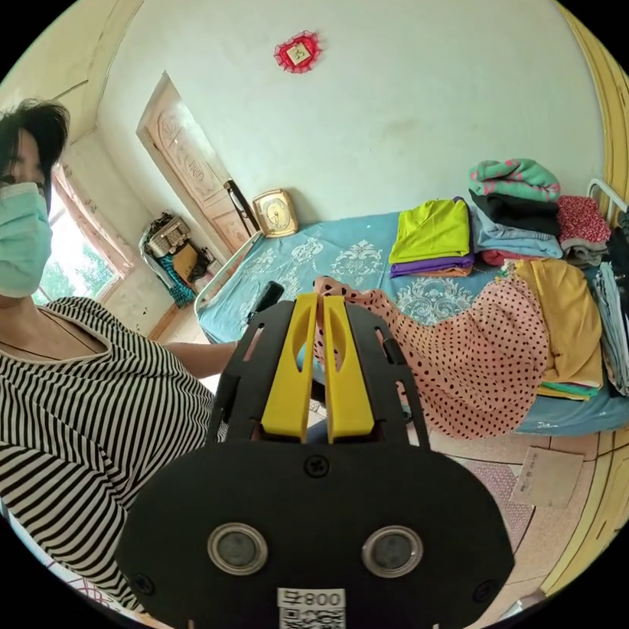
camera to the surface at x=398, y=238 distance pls The surface at x=398, y=238 lies at roughly 928mm from the camera.
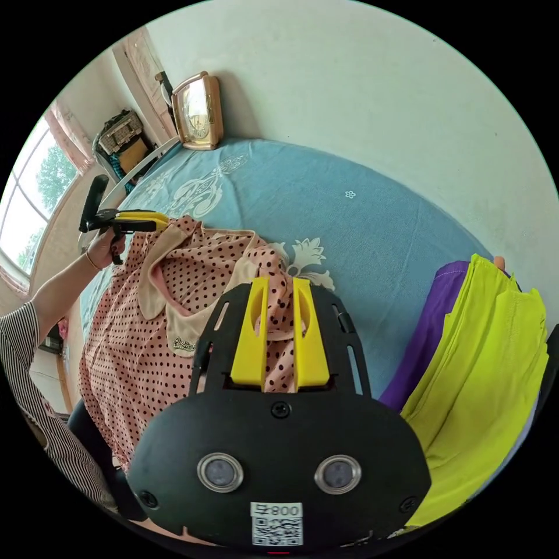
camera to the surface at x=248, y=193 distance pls The surface at x=248, y=193 lies at roughly 401mm from the camera.
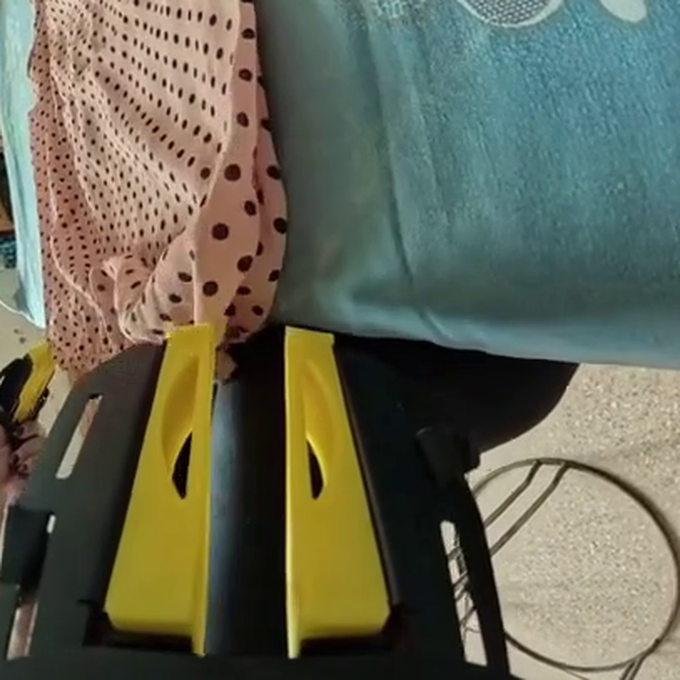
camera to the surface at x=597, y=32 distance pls The surface at x=597, y=32 lies at roughly 113mm from the camera.
